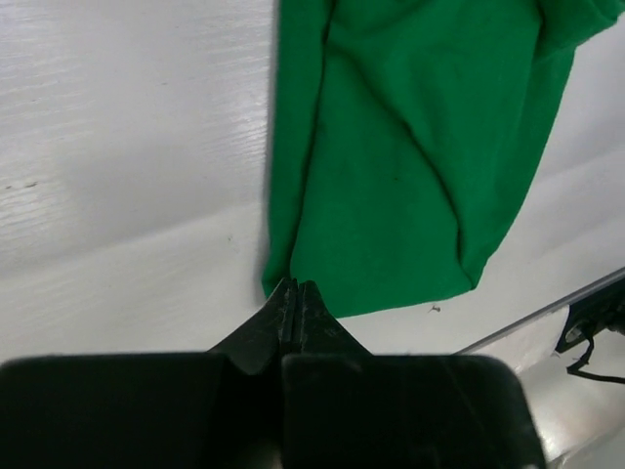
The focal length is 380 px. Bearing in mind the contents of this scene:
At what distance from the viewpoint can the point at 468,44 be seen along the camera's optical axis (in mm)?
170

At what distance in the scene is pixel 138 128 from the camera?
14.8 cm

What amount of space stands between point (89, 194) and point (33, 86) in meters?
0.042

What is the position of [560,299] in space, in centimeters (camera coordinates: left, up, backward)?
(-25.5, -6.2, -39.4)

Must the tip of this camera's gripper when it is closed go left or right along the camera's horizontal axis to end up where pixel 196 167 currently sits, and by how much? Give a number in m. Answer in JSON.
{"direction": "left", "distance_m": 0.046}

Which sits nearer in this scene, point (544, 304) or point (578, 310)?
point (544, 304)

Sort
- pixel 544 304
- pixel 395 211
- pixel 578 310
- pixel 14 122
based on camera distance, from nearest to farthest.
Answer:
pixel 14 122 → pixel 395 211 → pixel 544 304 → pixel 578 310

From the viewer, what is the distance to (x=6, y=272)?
15.3 cm

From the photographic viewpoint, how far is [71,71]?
13.1cm

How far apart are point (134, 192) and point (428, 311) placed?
226 mm

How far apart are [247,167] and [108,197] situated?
0.195 feet

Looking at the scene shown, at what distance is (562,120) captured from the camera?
25.5 cm

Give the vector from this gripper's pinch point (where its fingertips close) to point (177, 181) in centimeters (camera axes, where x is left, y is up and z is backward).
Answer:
(5.4, 4.2, -1.6)

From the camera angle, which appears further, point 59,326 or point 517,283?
point 517,283

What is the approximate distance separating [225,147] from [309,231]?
59 mm

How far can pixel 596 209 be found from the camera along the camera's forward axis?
0.332 meters

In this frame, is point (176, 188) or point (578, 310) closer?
point (176, 188)

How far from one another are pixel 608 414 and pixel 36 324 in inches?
36.21

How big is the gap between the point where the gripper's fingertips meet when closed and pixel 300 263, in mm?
53

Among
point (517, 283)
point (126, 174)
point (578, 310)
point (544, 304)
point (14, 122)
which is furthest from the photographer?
point (578, 310)

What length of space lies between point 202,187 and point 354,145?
73 millimetres

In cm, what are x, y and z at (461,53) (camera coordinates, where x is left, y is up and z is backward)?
(-6.6, 8.4, -17.0)

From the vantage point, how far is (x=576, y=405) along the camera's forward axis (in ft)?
1.971

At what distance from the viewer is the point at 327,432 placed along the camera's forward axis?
0.099 feet

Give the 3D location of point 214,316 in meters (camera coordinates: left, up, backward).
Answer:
(0.055, -0.042, -0.210)

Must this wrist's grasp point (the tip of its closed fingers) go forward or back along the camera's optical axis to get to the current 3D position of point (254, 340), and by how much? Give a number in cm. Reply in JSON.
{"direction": "back", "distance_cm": 6.5}

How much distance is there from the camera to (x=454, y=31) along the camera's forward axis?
16.5 cm
